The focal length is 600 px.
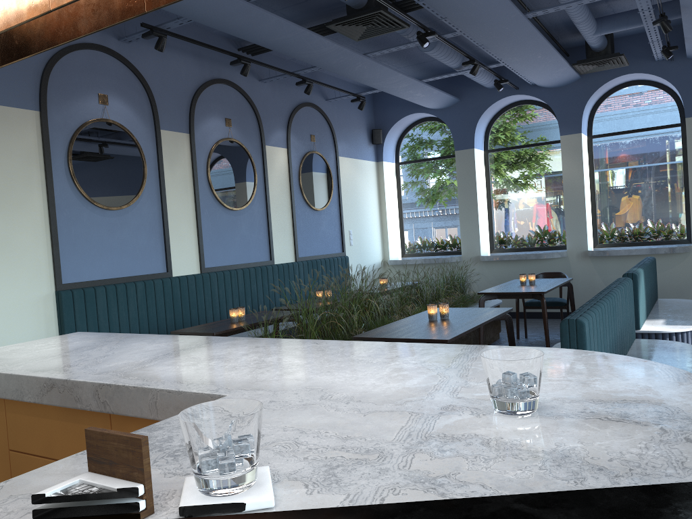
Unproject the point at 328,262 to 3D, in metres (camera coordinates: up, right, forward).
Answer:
(-0.04, -0.25, 8.69)

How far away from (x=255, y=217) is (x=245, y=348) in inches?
222

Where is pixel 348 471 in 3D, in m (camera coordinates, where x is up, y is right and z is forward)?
(-0.30, 0.00, 0.85)

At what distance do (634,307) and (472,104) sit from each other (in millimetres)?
5367

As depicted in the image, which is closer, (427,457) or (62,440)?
(427,457)

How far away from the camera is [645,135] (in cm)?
860

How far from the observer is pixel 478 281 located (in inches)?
374

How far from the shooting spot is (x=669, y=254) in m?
8.11

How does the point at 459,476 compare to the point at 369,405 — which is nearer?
the point at 459,476

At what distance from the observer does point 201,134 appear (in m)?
6.70

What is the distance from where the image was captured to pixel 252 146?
7451 mm

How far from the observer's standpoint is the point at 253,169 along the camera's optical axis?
742 centimetres

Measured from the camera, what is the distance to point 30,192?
4.97 metres

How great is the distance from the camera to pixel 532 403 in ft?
3.40

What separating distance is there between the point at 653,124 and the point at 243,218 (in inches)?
234

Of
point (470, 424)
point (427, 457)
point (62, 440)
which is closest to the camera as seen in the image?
point (427, 457)

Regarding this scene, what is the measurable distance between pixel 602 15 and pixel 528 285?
3.50 metres

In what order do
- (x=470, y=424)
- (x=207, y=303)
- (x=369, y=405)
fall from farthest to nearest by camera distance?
(x=207, y=303) > (x=369, y=405) > (x=470, y=424)

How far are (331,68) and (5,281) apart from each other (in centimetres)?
409

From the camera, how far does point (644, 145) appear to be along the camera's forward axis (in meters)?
8.61

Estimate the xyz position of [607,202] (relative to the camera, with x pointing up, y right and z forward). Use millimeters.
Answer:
(850, 3887, 8919)

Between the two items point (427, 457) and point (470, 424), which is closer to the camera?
point (427, 457)

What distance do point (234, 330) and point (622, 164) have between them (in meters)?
6.59
